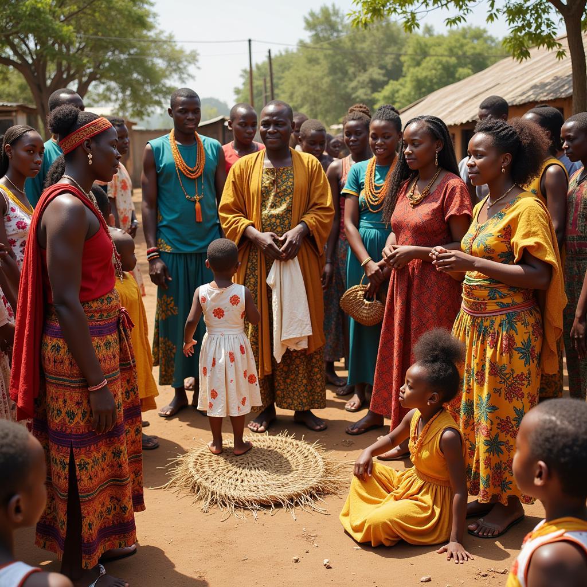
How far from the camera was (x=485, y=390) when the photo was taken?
3.69m

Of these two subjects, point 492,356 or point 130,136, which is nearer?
point 492,356

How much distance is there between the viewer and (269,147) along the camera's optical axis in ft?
16.9

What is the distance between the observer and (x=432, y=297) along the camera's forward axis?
449cm

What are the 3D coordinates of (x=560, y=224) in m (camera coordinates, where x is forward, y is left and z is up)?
(4.34, -1.77, 0.46)

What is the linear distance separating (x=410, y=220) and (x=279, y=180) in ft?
4.08

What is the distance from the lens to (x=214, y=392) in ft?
15.0

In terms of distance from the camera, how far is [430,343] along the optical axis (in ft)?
11.5

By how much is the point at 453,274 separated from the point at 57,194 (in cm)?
245

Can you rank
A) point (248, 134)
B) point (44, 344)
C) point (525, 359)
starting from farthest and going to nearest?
1. point (248, 134)
2. point (525, 359)
3. point (44, 344)

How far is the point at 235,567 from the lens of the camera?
3461 mm

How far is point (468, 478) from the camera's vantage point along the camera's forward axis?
13.1 feet

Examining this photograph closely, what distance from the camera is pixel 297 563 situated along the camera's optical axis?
137 inches

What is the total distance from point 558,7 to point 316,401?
646 cm

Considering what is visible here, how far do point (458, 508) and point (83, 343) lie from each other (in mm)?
2084

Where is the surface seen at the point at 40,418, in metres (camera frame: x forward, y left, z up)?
(3.14, 1.22, -0.60)

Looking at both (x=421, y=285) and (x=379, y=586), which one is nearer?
(x=379, y=586)

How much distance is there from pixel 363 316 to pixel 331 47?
77.0m

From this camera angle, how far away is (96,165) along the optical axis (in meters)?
3.04

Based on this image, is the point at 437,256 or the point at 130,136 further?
the point at 130,136

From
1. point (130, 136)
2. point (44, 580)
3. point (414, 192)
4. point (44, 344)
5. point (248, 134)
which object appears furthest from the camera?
point (130, 136)

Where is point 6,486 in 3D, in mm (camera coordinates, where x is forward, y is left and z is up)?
(1760, 774, -520)

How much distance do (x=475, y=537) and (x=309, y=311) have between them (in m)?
2.19
